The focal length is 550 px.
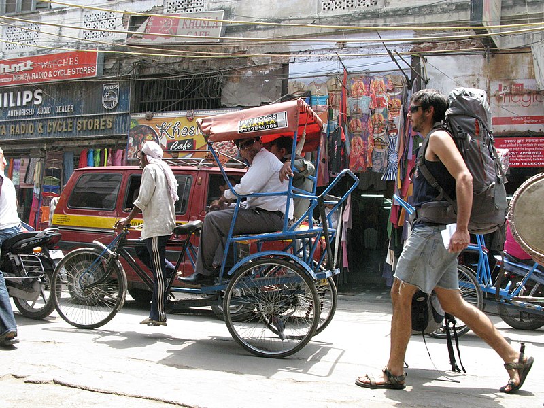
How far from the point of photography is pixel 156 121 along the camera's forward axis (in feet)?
43.3

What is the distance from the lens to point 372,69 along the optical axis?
1100cm

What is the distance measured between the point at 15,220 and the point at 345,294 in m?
6.49

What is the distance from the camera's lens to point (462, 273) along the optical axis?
6.13m

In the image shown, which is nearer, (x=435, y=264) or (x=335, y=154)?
(x=435, y=264)

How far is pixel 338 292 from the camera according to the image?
10.8 m

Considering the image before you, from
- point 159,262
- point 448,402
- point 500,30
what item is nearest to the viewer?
point 448,402

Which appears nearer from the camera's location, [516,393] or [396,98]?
[516,393]

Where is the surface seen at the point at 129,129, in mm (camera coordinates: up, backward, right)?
(1825, -13492, -3491)

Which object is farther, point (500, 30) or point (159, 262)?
point (500, 30)

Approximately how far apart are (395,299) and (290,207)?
1.59 meters

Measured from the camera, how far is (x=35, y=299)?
19.9 feet

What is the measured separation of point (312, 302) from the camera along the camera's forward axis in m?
4.58

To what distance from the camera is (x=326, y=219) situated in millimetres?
4906

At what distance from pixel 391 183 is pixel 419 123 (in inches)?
312

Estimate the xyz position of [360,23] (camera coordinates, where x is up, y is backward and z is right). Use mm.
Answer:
(3840, -11711, 1873)

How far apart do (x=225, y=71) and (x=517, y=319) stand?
8604 mm

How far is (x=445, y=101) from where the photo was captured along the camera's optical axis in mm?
3908

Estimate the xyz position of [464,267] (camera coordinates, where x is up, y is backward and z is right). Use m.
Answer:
(-0.70, -6.09, 2.13)

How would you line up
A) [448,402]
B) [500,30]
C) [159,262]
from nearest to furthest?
1. [448,402]
2. [159,262]
3. [500,30]

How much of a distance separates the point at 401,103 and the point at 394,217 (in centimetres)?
227

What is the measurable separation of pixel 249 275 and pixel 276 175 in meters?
0.98

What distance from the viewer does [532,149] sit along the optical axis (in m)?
9.95
